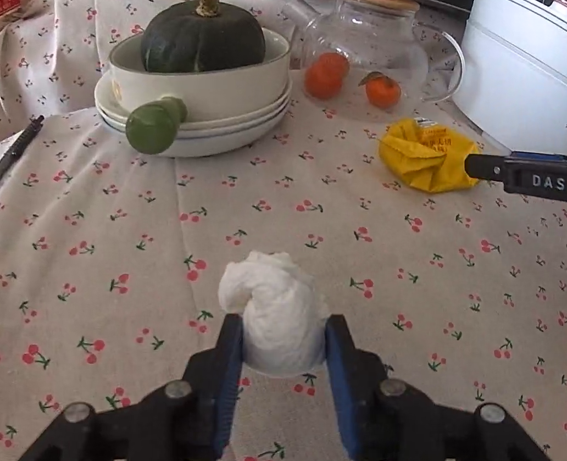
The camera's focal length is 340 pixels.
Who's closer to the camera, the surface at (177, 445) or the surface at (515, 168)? The surface at (177, 445).
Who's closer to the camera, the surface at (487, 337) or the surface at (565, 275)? The surface at (487, 337).
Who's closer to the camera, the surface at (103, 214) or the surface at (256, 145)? The surface at (103, 214).
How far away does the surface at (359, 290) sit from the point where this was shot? 18.9 cm.
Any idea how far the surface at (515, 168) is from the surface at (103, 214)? 26.3 cm.
